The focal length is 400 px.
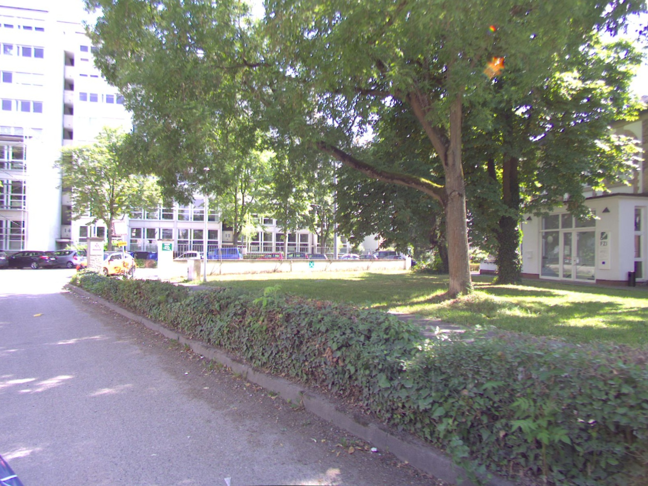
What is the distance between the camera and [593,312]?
8592 millimetres

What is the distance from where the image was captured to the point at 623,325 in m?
7.05

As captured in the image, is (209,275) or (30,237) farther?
(30,237)

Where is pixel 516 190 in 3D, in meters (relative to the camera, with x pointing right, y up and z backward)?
(7.48, 2.00, -16.35)

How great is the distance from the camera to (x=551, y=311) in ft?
28.8

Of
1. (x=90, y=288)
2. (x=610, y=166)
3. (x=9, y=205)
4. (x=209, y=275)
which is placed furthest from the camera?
(x=9, y=205)

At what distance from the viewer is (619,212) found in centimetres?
1763

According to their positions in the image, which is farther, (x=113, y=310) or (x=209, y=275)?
(x=209, y=275)

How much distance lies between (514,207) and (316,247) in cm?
4970

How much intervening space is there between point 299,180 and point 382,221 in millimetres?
3714

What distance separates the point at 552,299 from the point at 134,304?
973 cm

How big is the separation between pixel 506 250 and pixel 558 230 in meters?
6.62

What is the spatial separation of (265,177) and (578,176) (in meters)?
18.9

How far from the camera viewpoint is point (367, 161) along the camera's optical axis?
11.7 m

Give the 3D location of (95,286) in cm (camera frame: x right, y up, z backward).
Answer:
(-720, -133, -1228)

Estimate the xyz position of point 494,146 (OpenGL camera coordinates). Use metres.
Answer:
(6.18, 3.43, -15.19)

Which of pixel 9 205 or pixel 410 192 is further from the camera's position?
pixel 9 205

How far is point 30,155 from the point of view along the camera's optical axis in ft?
120

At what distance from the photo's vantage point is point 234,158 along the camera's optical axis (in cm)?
1449

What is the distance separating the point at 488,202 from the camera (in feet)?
48.7

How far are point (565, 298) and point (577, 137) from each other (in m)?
5.53

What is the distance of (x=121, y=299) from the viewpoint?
29.9 feet

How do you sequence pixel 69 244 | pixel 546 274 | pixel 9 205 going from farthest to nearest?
pixel 69 244, pixel 9 205, pixel 546 274
